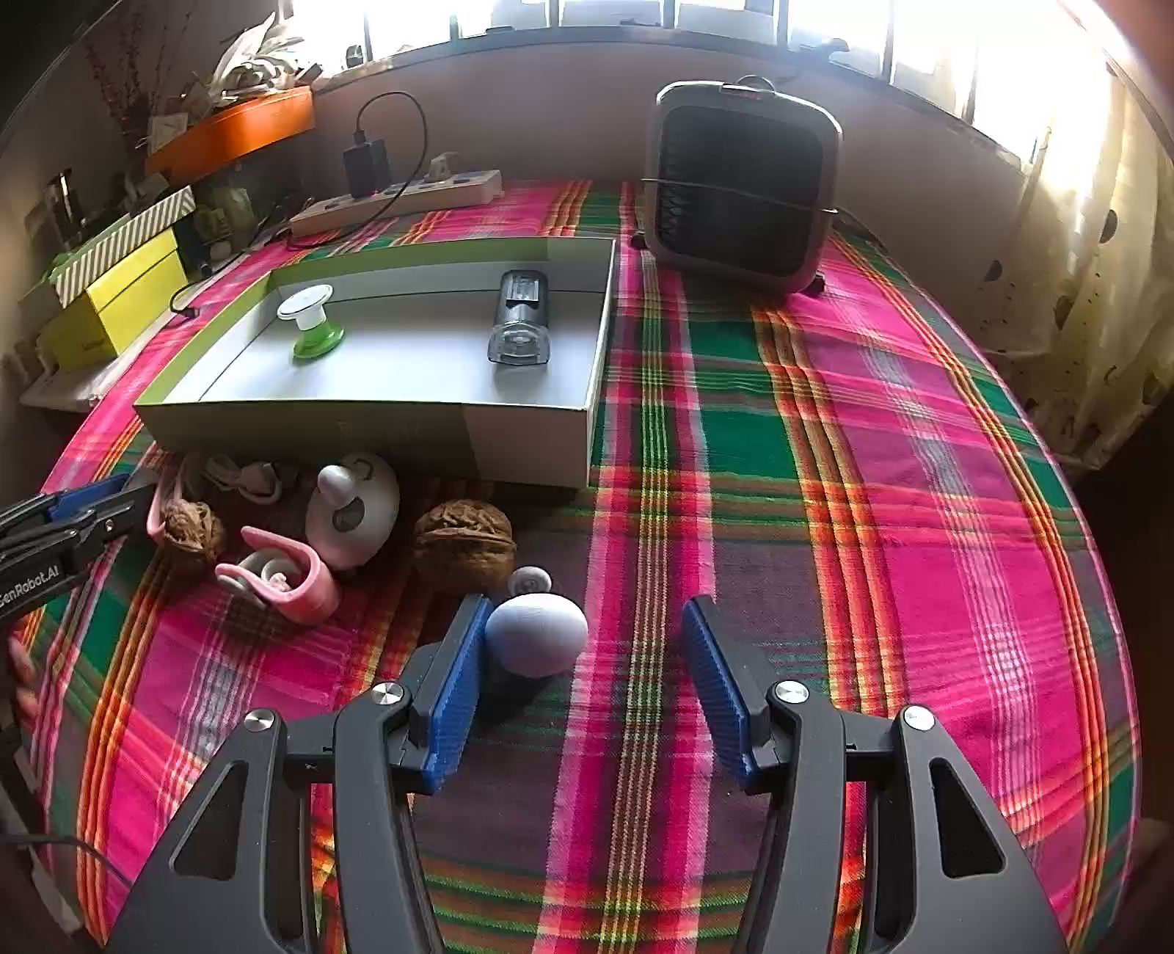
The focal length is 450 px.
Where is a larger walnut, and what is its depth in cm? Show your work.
Position in the image: (464, 544)
Edges: (413, 545), (516, 549)
Apparent span = sqrt((516 - 413)^2 + (549 - 545)^2) = 103 px
Physical span ≈ 2.9 cm
Distance from the camera = focal length * physical span / apparent span = 450 * 2.9 / 103 = 12.7 cm
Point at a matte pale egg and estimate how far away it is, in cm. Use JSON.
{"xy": [536, 635], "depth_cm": 10.3}
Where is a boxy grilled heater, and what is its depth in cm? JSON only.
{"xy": [742, 183], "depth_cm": 19.9}
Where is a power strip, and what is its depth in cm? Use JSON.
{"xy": [400, 201], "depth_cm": 37.8}
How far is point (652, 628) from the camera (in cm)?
12.4
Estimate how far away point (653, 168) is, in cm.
21.7
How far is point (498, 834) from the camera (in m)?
0.087
